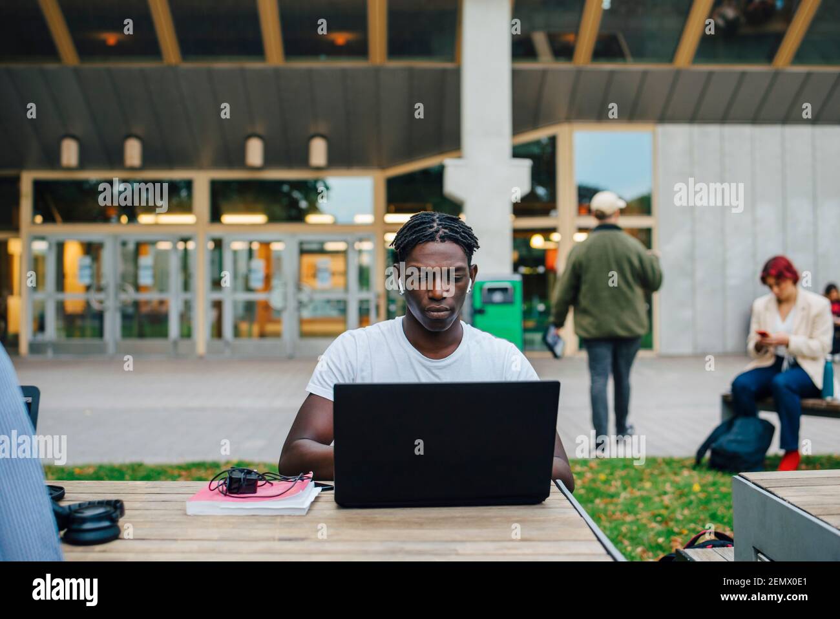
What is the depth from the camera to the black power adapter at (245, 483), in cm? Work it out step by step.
Edge pixels: (225, 479), (260, 479)
Real span across the view ≈ 8.5 cm
Span in pixels = 260 − 225 = 35 px
Focal length ≈ 690 px
Distance from the camera = focal length × real span / span in pixels = 690 × 8.5 / 35 = 167.6 cm
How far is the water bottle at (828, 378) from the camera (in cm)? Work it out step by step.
Edge pixels: (829, 356), (829, 400)
Real span across the view ≈ 29.5 cm
Span in pixels = 400 − 356 = 44 px
Distance from the camera = focal length × real span / span in pixels = 690 × 29.5 / 44 = 462.6 cm
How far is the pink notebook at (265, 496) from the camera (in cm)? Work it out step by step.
Edge pixels: (189, 497), (317, 495)
Real span across the view ≈ 30.0 cm
Span in pixels = √((317 − 189)² + (497 − 495)²) = 128 px
Distance from the camera = focal length × real span / span in pixels = 690 × 30.0 / 128 = 161.7 cm
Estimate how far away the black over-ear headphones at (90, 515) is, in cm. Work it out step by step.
Edge pixels: (53, 512), (124, 512)
Real span across the view ≈ 14.9 cm
Span in pixels = 124 − 53 = 71 px
Distance from the camera = focal length × real span / span in pixels = 690 × 14.9 / 71 = 144.8 cm
